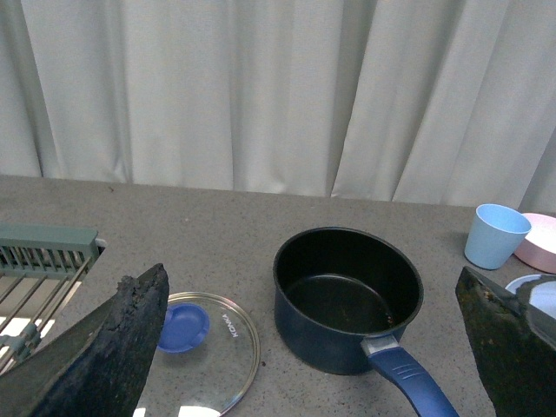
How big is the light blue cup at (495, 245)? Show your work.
True size: about 10.4 cm
Endpoints: (488, 269), (507, 207)
Size in the image = sqrt((507 - 488)^2 + (269 - 207)^2) = 65 px
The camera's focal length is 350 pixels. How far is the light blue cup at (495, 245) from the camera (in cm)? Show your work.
Distance from the camera = focal length * true size / size in the image = 350 * 10.4 / 65 = 56.0 cm
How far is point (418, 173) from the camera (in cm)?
66.7
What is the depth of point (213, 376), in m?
0.375
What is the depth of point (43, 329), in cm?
46.1
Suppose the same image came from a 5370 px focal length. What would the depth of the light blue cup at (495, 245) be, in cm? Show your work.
Distance from the camera = focal length * true size / size in the image = 5370 * 10.4 / 65 = 859.2 cm
